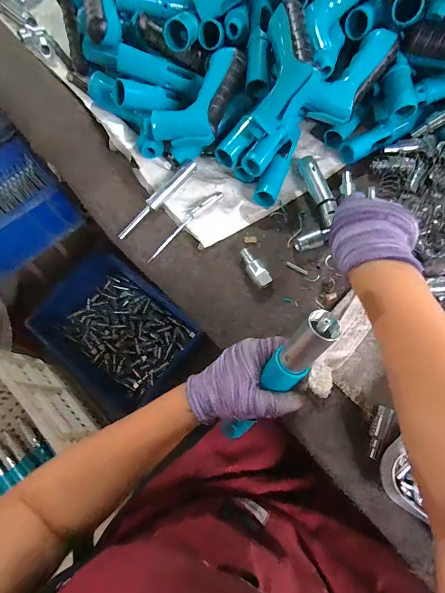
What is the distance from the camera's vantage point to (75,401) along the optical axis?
32.85 inches

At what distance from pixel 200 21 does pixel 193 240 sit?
27.6 cm

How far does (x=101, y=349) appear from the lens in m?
0.902

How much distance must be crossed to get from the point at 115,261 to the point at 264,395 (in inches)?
31.82

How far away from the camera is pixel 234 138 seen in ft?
1.232

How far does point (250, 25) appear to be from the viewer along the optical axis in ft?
1.246

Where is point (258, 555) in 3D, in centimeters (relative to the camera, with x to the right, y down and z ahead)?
(3.8, 27.4, 32.8)

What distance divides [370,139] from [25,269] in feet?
3.104

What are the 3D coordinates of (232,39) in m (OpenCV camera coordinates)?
(0.013, -0.325, 0.391)

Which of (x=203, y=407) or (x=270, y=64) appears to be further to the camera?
(x=270, y=64)

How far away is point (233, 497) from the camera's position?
0.412 meters

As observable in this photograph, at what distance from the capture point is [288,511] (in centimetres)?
44.6

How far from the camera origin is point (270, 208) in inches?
15.90

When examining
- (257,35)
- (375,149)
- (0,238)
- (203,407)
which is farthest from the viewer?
(0,238)

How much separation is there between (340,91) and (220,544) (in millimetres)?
513

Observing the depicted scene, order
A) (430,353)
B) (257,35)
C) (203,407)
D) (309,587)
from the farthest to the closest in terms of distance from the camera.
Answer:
(257,35) → (309,587) → (203,407) → (430,353)

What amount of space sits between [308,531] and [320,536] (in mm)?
16

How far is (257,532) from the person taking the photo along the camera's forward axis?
386 millimetres

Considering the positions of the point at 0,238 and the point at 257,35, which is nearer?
the point at 257,35

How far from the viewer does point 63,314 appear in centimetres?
92.0

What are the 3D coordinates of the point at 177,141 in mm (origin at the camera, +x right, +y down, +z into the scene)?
(-54, -186, 372)

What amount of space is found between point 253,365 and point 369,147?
1.076ft

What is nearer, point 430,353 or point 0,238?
point 430,353
